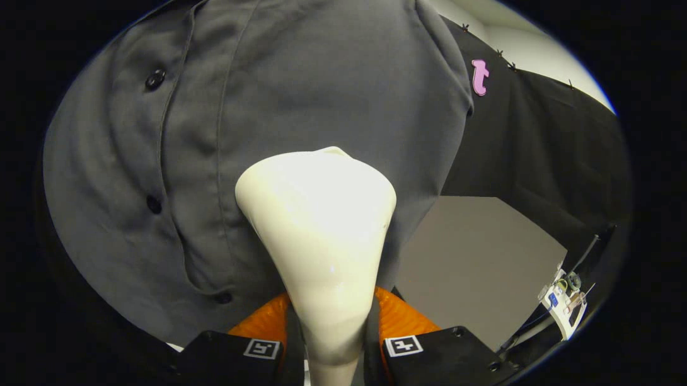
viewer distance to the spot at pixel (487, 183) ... 134 centimeters
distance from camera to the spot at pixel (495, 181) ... 134 centimeters
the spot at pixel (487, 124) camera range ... 106 centimeters
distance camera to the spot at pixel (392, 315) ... 9 centimeters
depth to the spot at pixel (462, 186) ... 124 centimeters
